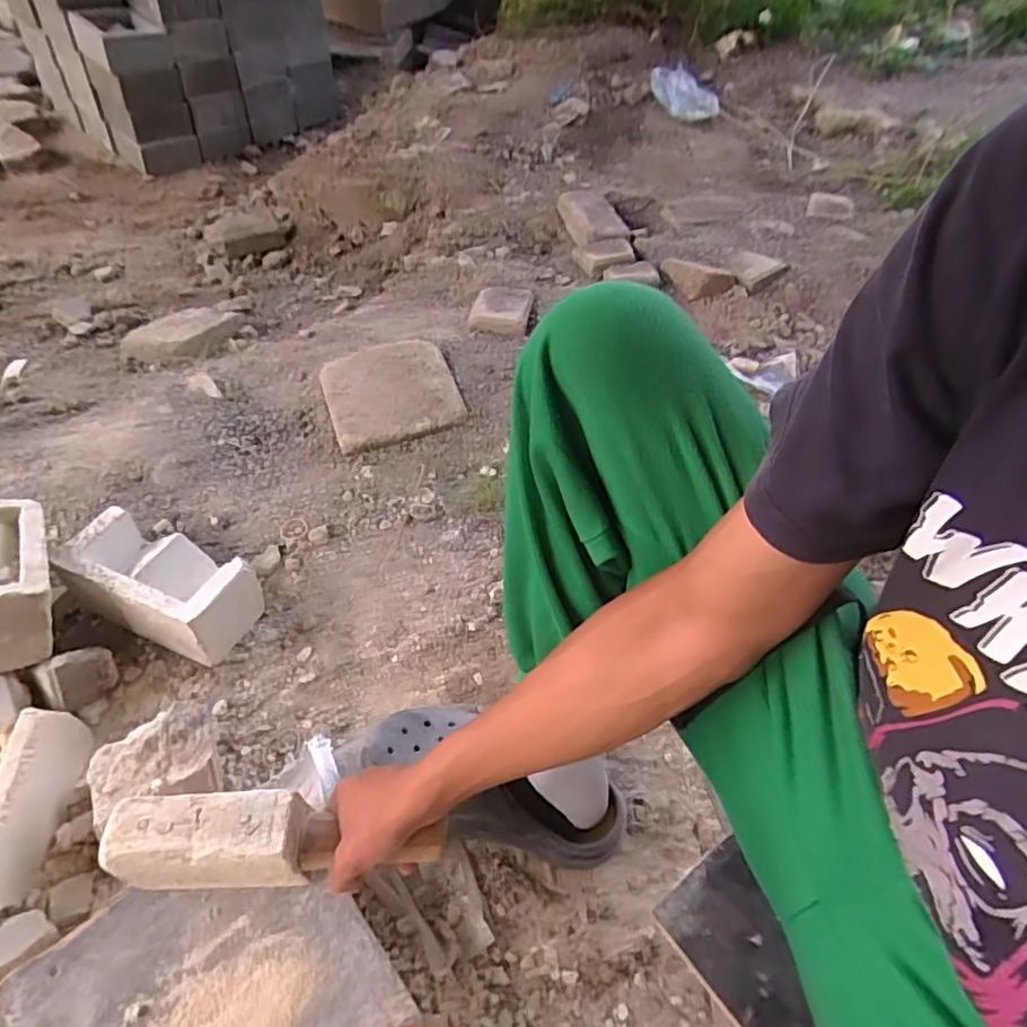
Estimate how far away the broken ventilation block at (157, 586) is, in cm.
74.9
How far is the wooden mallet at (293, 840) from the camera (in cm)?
50.3
